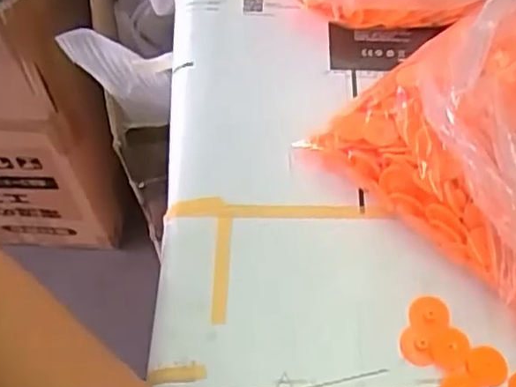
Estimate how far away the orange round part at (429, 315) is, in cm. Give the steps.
Opposite edges: (407, 313), (449, 313)
Physical span ≈ 2.3 cm
Span in pixels = 449 - 407 = 42 px
Focal length ≈ 650 px
Distance from the camera = focal length × physical span / span in pixels = 650 × 2.3 / 42 = 35.6 cm
